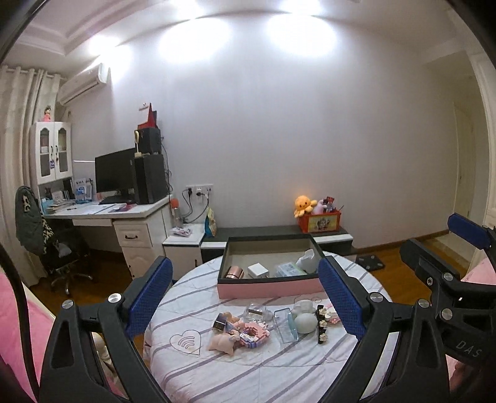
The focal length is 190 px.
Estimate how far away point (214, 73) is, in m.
1.324
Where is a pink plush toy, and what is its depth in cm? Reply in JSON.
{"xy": [222, 341], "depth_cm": 25.4}
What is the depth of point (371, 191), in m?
1.513
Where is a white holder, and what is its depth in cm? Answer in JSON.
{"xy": [307, 257], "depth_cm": 46.0}
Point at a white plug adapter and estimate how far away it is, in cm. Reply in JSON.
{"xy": [258, 270], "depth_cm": 46.7}
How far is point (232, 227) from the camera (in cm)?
163.1
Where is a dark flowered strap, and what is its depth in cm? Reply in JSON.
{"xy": [321, 324], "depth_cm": 27.9}
